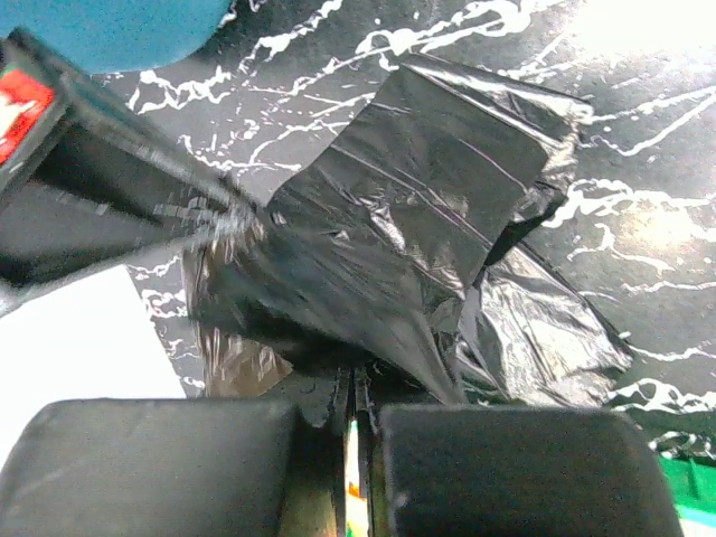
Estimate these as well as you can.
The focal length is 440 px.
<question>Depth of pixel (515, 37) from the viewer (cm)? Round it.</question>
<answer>28cm</answer>
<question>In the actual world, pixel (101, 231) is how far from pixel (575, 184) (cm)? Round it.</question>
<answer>28cm</answer>
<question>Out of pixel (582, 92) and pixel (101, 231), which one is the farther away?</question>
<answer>pixel (582, 92)</answer>
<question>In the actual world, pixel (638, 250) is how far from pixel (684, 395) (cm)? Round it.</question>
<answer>12cm</answer>
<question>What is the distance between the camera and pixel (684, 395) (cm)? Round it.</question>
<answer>31cm</answer>
